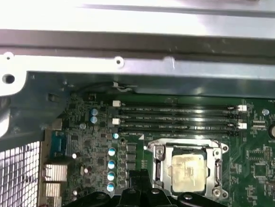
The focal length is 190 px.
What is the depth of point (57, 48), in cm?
8.5
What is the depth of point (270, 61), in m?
0.09
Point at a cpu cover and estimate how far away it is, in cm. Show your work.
Location: (185, 144)
Edge pixels: (151, 168), (221, 170)
Apparent span = sqrt((221 - 151)**2 + (170 - 168)**2) = 70 px
Real span ~ 8.4 cm
Distance = focal length * real span / apparent span = 190 * 8.4 / 70 = 22.8 cm
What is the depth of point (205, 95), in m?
0.23
